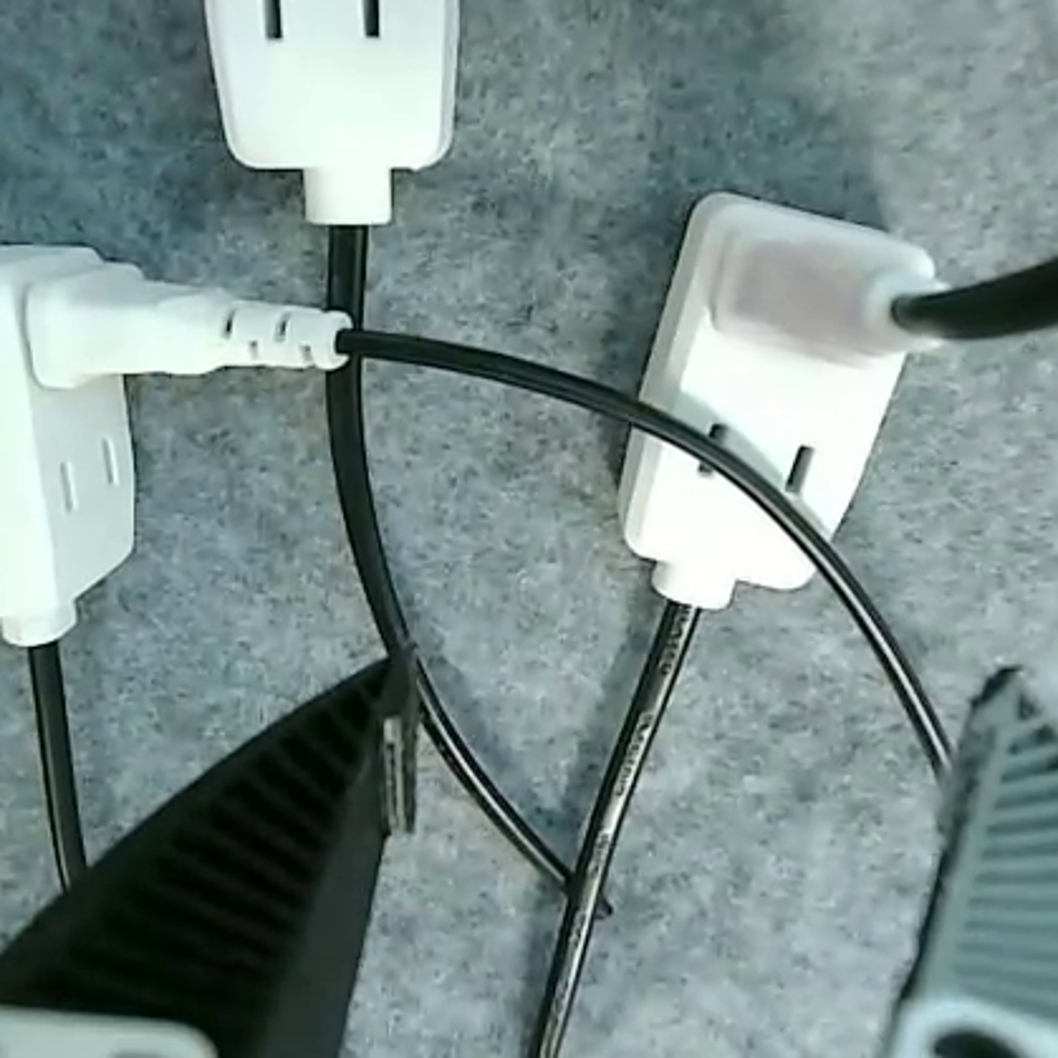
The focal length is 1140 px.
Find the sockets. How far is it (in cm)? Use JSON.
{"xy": [324, 44], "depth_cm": 17.4}
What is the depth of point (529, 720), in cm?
22.3
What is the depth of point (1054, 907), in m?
0.090
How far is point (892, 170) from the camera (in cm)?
19.0
